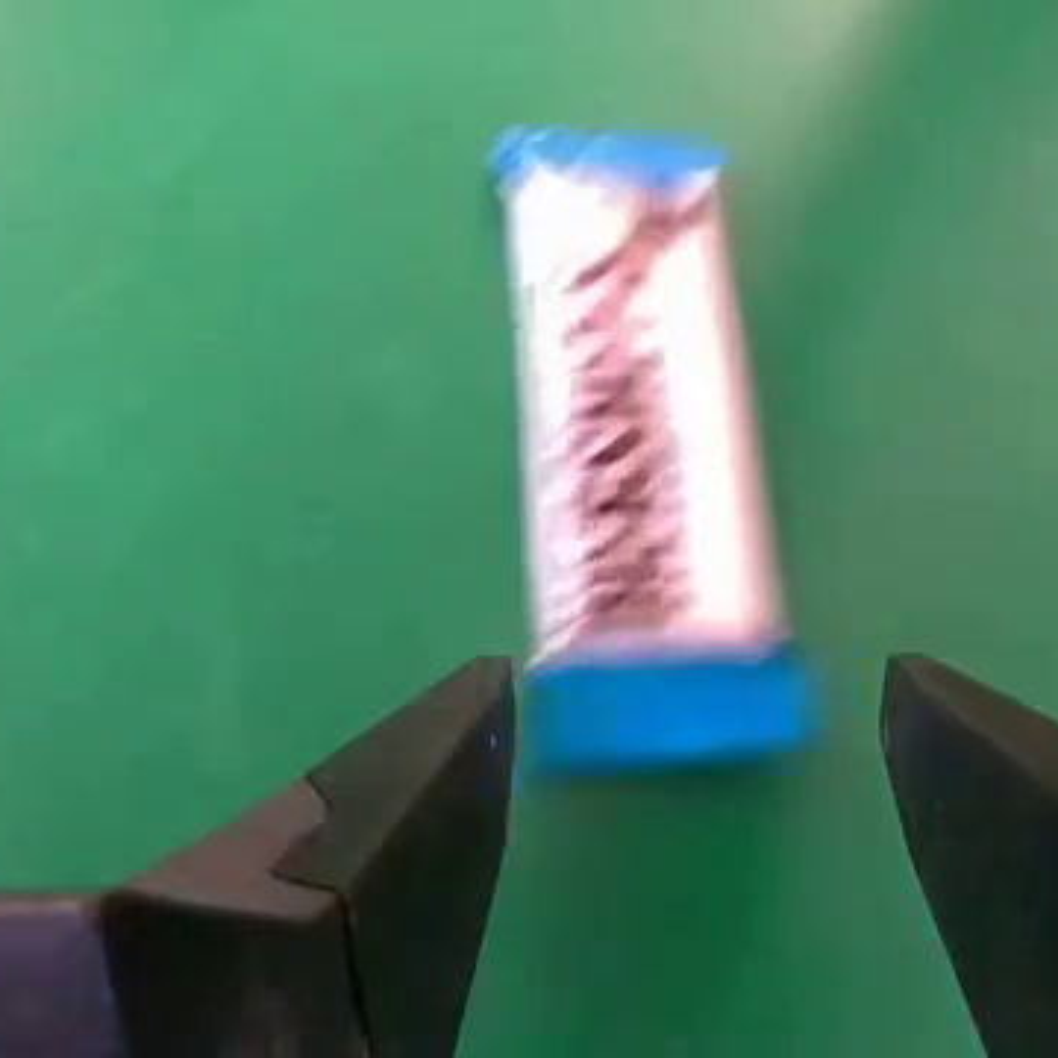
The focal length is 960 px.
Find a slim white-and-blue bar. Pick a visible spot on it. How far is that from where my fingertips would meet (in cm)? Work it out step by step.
Where the fingertips would meet: at (711, 703), depth ≈ 11.0 cm
Slim white-and-blue bar: at (645, 442), depth ≈ 13.1 cm
Forward = object depth - fingertip depth = 13.1 - 11.0 = 2.1 cm
Right of the fingertips ≈ -0.7 cm
Down from the fingertips ≈ -3.2 cm
Total distance = √(forward² + right² + down²) = √(2.1² + (-0.7)² + (-3.2)²) = 3.9 cm
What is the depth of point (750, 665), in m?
0.124
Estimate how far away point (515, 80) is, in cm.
15.4
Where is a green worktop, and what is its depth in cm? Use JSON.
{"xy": [30, 383], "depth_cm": 12.1}
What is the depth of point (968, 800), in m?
0.085
